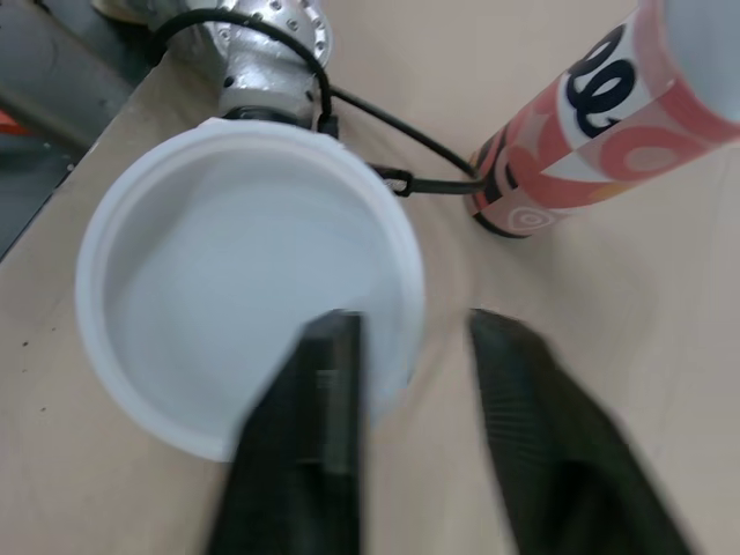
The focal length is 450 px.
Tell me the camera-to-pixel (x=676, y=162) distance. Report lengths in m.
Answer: That's 0.178 m.
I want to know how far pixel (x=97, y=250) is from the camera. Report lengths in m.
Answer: I'd estimate 0.091 m.
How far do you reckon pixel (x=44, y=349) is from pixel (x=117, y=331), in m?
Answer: Just about 0.152 m.
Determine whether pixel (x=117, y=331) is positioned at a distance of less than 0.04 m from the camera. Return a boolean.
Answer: False
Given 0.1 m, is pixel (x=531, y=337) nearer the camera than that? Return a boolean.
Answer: True
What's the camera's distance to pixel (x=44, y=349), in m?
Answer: It's about 0.208 m away.
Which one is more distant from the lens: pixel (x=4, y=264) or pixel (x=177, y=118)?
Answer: Pixel (x=177, y=118).
